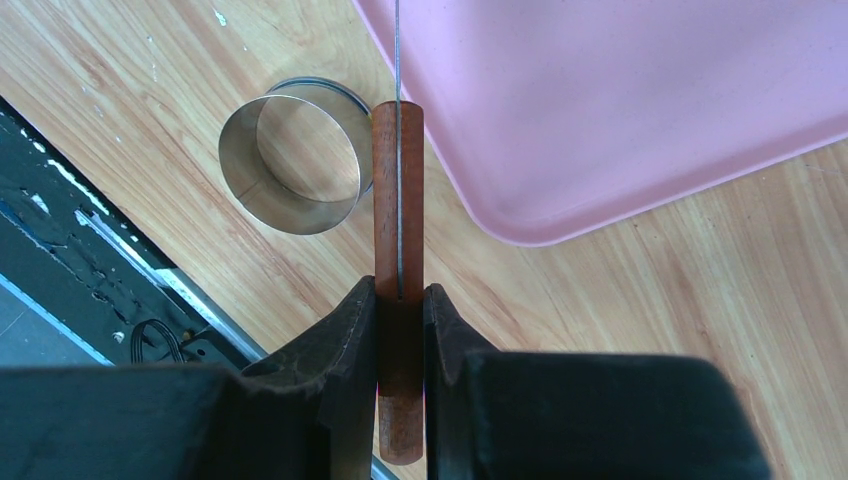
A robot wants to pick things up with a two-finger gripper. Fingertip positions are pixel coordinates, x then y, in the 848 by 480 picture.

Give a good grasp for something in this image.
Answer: [[222, 113], [333, 233]]

